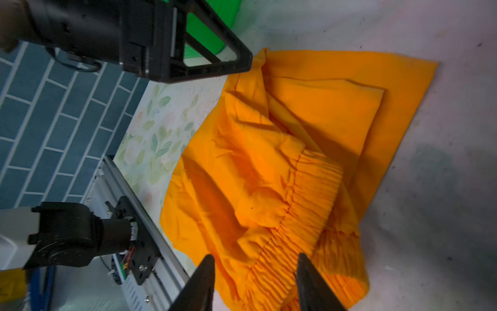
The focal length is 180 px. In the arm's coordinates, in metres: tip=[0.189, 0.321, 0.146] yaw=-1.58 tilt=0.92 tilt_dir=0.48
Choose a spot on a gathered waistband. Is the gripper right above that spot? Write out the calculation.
Gathered waistband: at (304, 205)
Where the gripper would land: (250, 261)
Error right in the picture ≈ 0.014 m
Error up in the picture ≈ 0.032 m
Picture right, in the arm's axes = (cos(yaw), sin(yaw)) = (cos(-1.58), sin(-1.58)) = (-0.009, -1.000)
Picture up, in the arm's axes = (-sin(yaw), cos(yaw)) = (1.000, -0.009)
Move = error right × picture right + error up × picture up = 0.014 × (-0.009, -1.000) + 0.032 × (1.000, -0.009) = (0.032, -0.014) m
New position = tip + move = (0.189, 0.321) + (0.032, -0.014) = (0.221, 0.307) m
Distance to move = √(0.032² + (-0.014)²) = 0.035 m
Lined up (within 0.02 m)? 0.035 ≥ 0.02, so no
